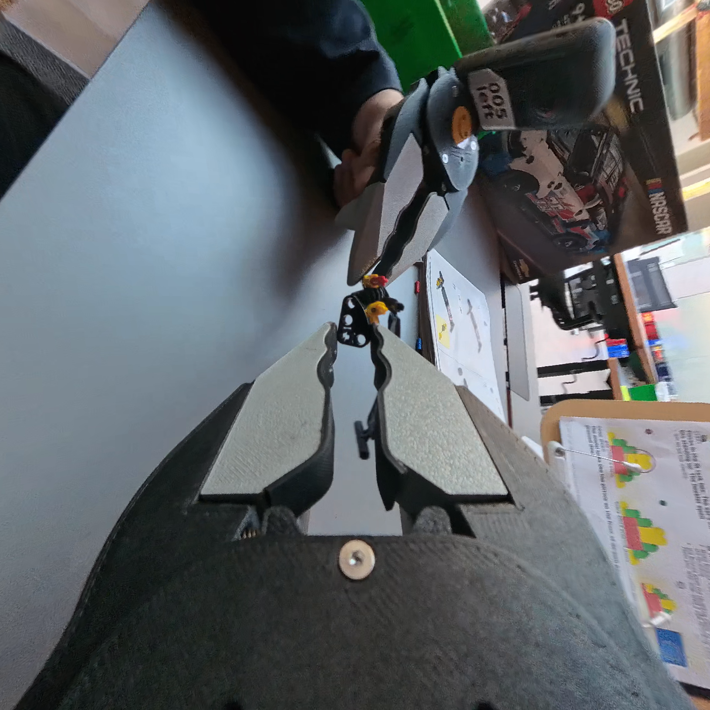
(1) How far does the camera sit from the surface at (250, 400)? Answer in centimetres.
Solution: Around 9cm.
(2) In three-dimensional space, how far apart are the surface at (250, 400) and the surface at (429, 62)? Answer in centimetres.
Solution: It's about 43cm.
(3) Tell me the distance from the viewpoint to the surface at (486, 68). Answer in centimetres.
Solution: 19cm or so.
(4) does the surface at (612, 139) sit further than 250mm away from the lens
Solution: Yes.
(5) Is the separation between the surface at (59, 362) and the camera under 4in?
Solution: No.
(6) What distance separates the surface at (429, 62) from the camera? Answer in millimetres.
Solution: 333mm from the camera.
